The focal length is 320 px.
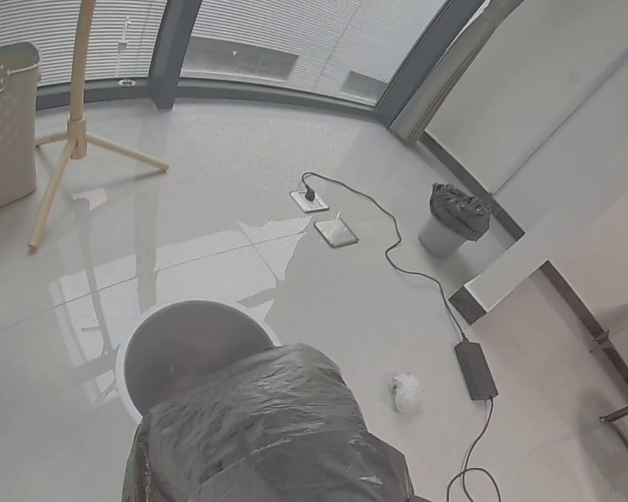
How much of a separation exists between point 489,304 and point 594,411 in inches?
35.21

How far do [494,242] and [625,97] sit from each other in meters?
1.21

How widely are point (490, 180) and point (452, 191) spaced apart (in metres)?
1.05

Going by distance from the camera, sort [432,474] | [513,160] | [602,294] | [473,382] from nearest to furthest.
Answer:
[432,474]
[473,382]
[602,294]
[513,160]

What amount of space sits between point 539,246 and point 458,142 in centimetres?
152.3

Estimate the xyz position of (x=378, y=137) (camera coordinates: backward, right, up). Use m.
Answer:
(-2.011, 0.372, 0.722)

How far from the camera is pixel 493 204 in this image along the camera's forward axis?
2.00 m

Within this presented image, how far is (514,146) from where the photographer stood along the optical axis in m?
1.84

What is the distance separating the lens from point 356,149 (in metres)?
1.74

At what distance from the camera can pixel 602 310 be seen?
1458 mm

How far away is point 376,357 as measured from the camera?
2.741ft

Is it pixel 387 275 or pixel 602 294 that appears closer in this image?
pixel 387 275

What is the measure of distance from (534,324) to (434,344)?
77.8cm

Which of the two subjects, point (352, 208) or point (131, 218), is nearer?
point (131, 218)

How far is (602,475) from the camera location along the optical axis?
74.6 cm

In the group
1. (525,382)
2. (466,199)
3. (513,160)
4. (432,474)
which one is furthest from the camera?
(513,160)

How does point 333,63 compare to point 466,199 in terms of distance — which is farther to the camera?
point 333,63

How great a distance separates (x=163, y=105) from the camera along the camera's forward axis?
4.253 ft

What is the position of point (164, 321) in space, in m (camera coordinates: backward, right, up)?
(-0.471, -0.225, -0.094)

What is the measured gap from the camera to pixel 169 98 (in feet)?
4.24

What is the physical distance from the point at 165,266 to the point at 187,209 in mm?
224

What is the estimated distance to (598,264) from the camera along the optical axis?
146.3 cm

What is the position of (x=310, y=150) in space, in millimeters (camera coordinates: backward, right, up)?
(-1513, -25, 459)
